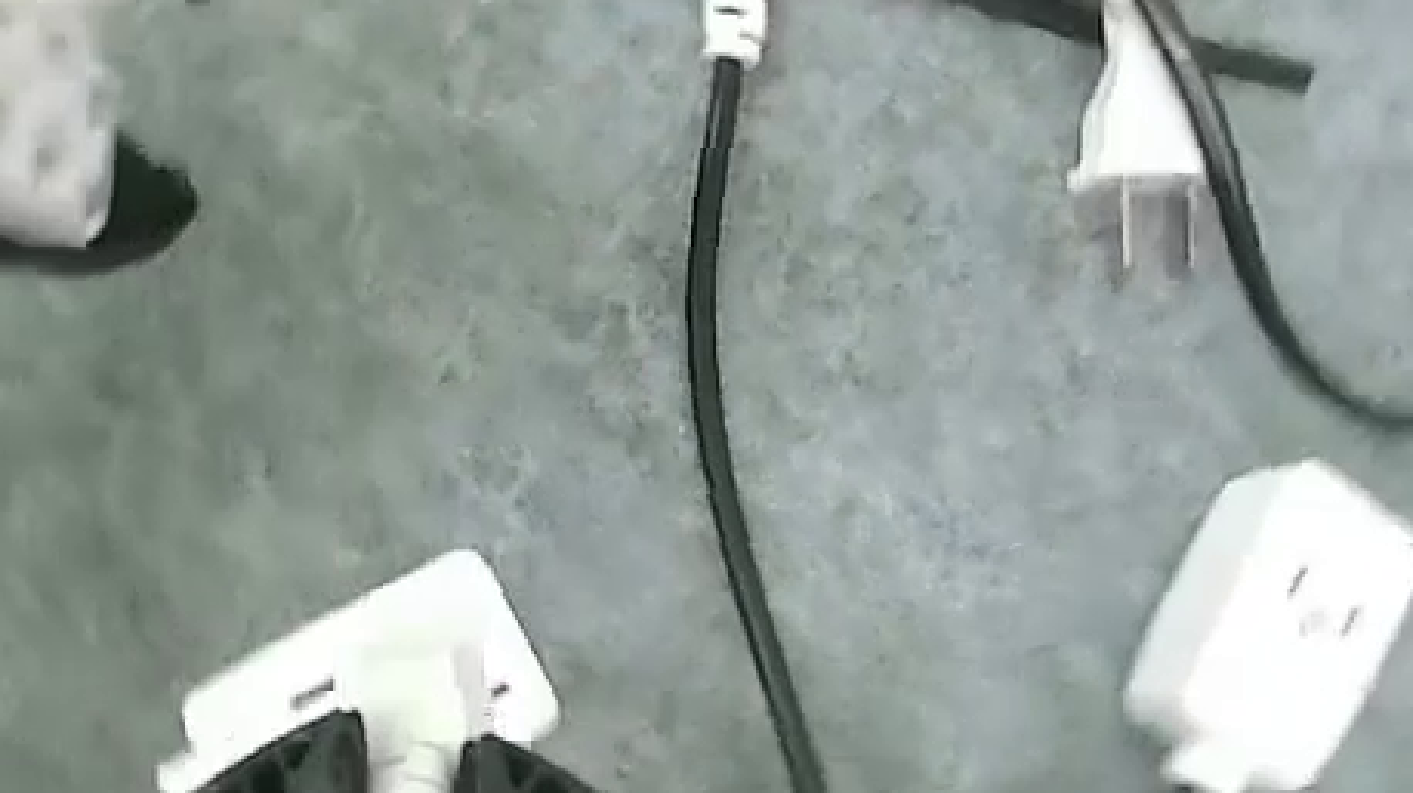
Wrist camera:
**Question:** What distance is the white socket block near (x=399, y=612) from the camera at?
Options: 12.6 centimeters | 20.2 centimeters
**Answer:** 20.2 centimeters

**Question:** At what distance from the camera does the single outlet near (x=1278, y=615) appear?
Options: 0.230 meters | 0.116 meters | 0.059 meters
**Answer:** 0.230 meters

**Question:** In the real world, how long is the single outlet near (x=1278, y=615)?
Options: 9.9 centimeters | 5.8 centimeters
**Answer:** 5.8 centimeters

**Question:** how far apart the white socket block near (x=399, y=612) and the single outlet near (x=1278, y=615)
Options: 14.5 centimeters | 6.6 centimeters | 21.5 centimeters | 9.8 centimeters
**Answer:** 14.5 centimeters

